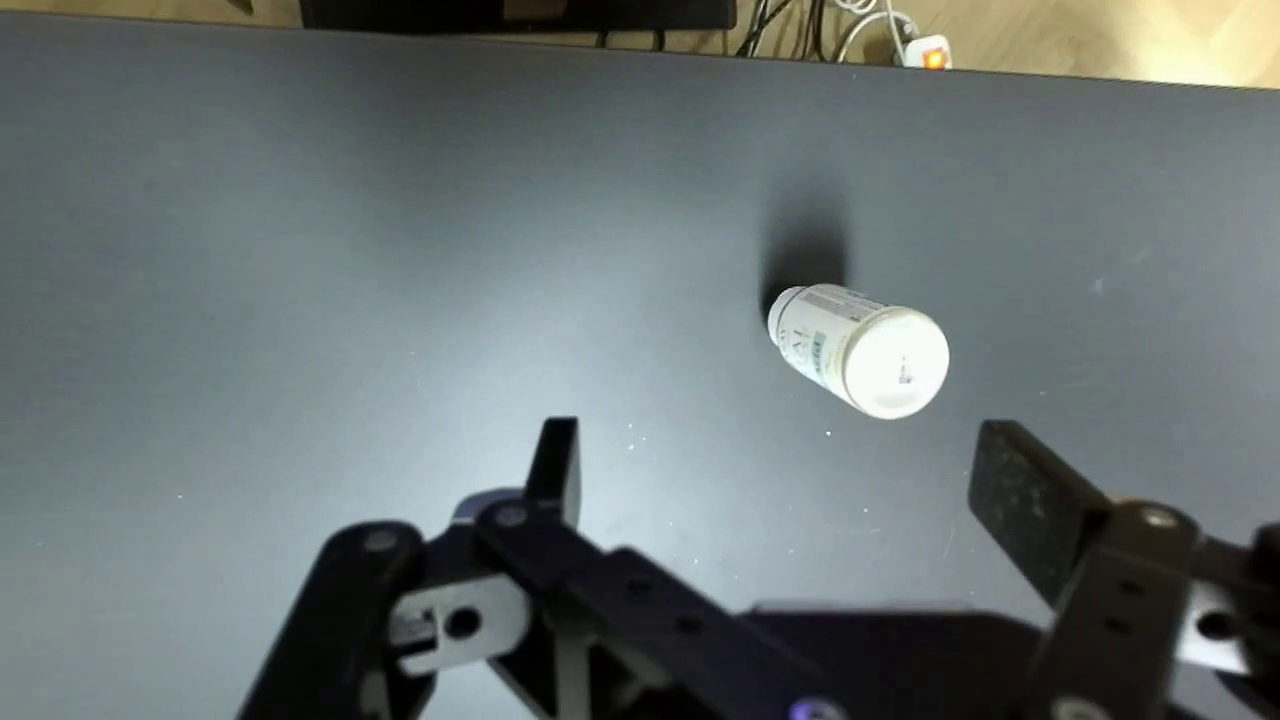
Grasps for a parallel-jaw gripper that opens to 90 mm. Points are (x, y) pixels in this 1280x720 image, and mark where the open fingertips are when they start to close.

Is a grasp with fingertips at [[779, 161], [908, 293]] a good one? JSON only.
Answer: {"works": false, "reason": "finger_hits_object"}

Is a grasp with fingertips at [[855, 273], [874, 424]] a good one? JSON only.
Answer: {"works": true}

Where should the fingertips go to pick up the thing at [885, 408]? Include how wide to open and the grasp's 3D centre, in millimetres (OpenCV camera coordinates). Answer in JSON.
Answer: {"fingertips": [[832, 418], [902, 281]], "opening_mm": 70, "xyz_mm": [104, -6, 340]}

